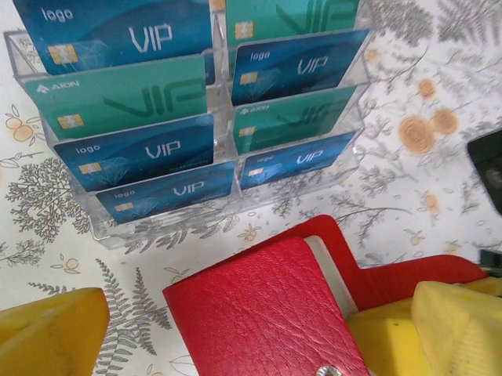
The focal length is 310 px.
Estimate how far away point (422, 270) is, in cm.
13.3
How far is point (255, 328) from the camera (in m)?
0.119
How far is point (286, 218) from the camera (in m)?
0.252
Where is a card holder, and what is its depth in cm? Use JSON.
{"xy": [267, 313], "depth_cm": 11.7}
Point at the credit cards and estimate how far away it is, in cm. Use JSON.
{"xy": [140, 150], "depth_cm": 17.9}
